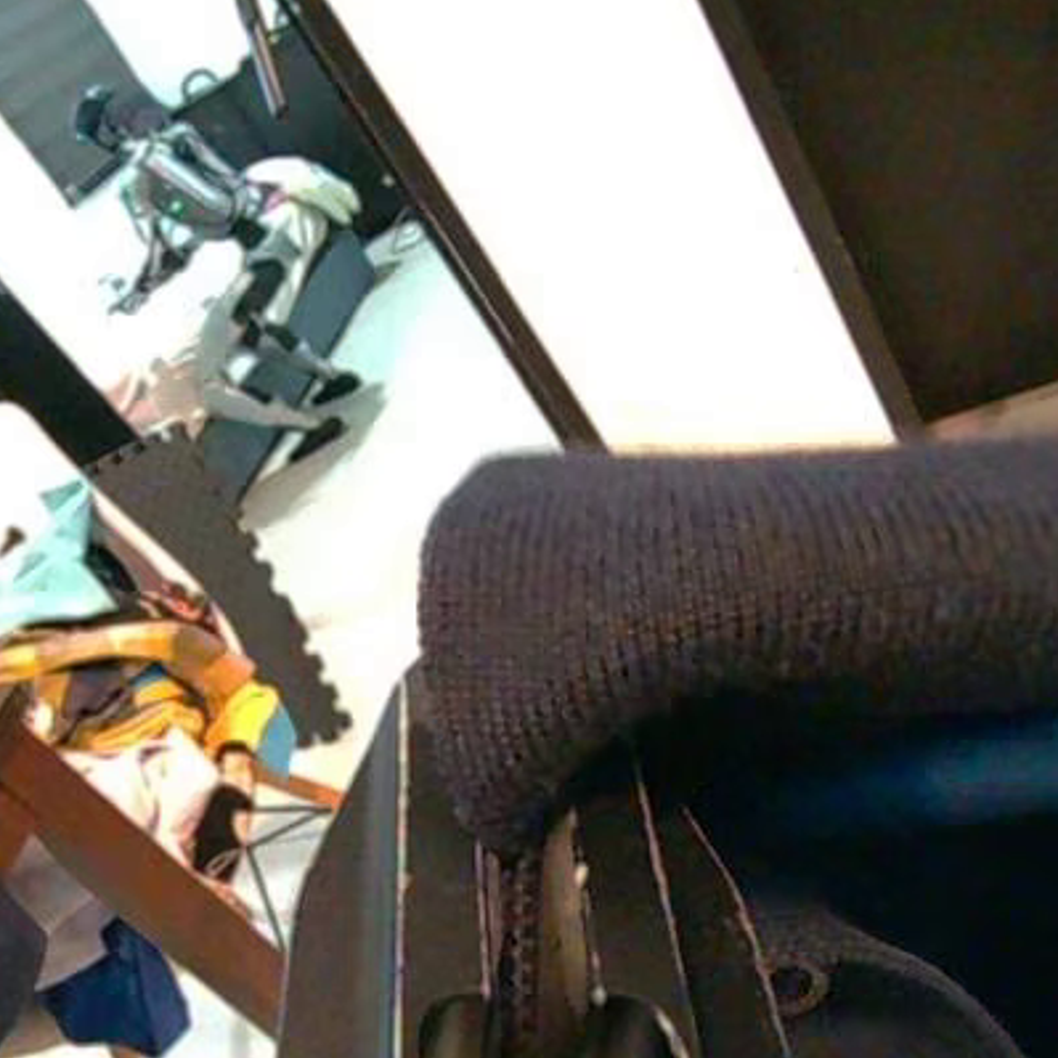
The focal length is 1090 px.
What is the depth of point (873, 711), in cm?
7.7
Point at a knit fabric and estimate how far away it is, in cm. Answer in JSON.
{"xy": [608, 595], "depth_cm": 7.0}
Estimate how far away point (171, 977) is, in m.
0.871
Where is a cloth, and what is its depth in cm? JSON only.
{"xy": [49, 582], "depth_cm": 101.0}
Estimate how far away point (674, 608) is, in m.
0.069
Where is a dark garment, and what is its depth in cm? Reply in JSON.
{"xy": [125, 998], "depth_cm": 85.3}
